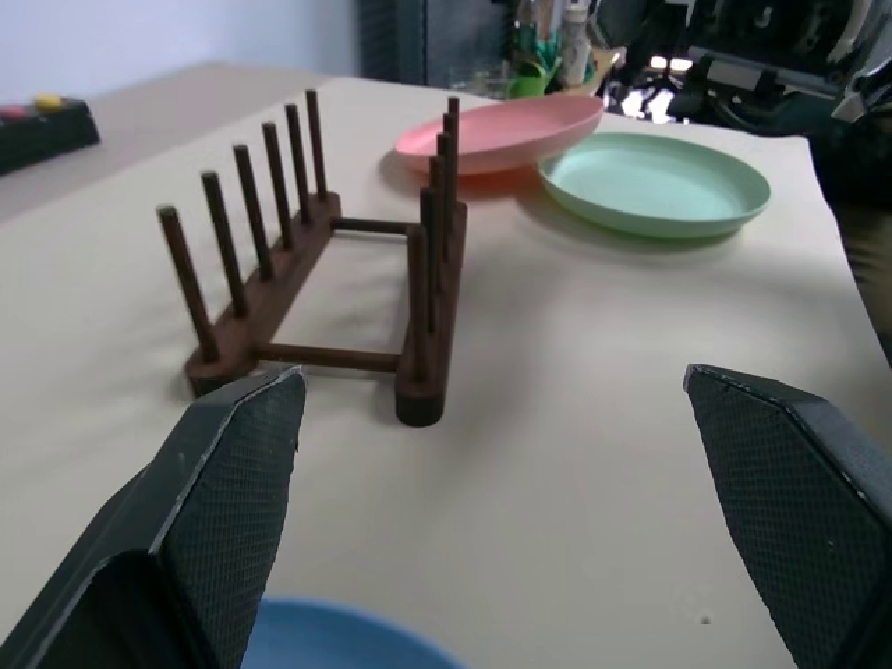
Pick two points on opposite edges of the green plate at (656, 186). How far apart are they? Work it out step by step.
Real size ≈ 18.2 cm
Opposite edges: (539, 167), (765, 204)
Size in the image = √((765 − 539)² + (204 − 167)²) = 229 px
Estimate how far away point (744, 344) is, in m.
0.314
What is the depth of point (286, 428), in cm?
9.2
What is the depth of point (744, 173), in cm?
47.3
